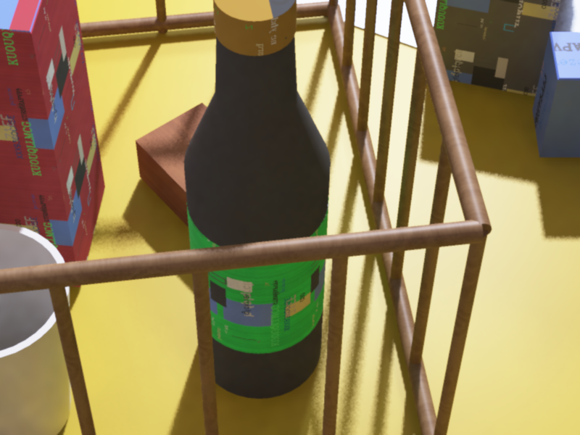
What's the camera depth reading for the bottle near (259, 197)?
about 0.530 meters
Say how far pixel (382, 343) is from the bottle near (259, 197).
about 0.163 meters
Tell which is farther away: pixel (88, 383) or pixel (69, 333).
pixel (88, 383)
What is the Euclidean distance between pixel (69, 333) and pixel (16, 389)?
about 0.087 meters
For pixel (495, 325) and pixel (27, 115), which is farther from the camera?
pixel (495, 325)
